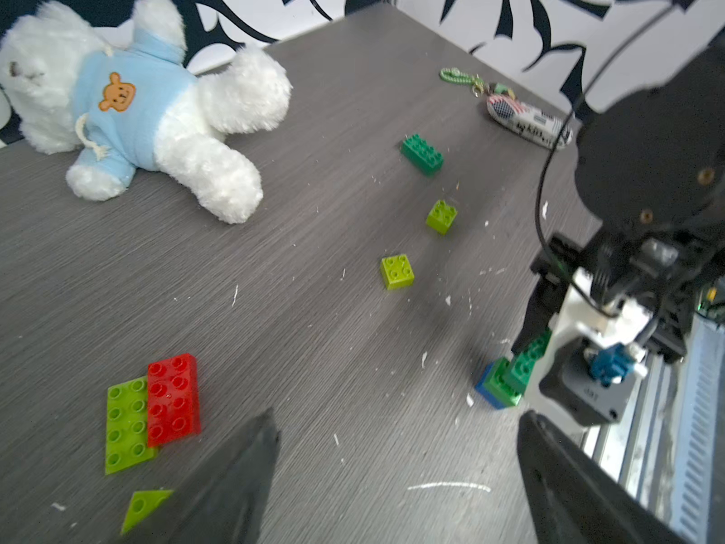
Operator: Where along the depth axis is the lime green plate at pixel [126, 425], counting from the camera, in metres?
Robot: 0.273
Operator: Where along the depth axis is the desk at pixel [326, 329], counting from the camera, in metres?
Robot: 0.333
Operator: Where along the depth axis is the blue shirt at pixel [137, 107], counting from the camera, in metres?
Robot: 0.342
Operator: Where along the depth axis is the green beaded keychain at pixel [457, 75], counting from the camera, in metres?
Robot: 0.595
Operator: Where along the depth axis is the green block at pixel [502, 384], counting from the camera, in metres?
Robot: 0.280
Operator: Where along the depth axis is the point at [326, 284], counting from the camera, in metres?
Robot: 0.358
